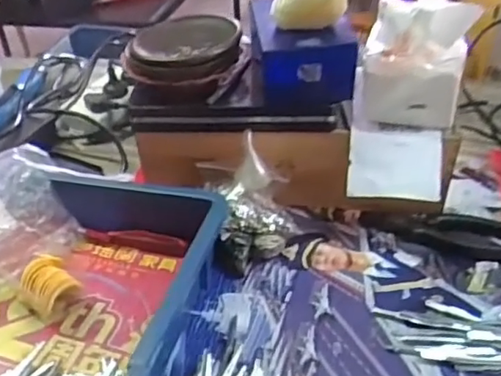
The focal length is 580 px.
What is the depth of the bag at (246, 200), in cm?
60.0
